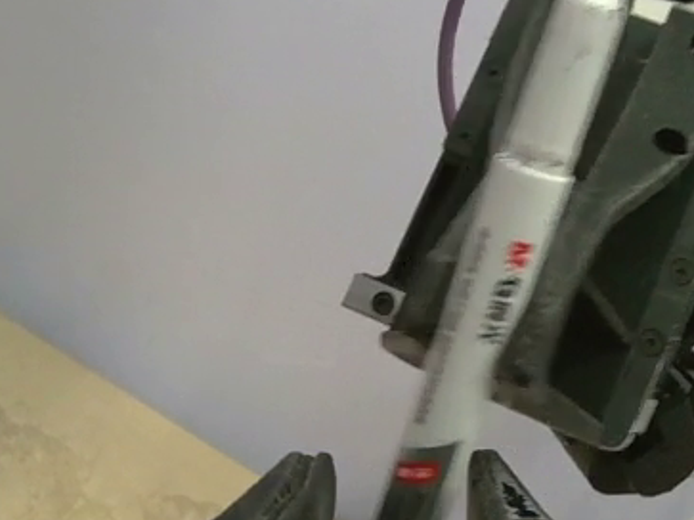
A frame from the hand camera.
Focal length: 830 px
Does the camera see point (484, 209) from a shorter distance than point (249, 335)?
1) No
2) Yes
2)
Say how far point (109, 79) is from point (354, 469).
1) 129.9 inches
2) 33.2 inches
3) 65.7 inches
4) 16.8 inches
4)
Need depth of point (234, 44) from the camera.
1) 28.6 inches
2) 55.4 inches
1)
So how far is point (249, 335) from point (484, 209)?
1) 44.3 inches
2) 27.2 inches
2)
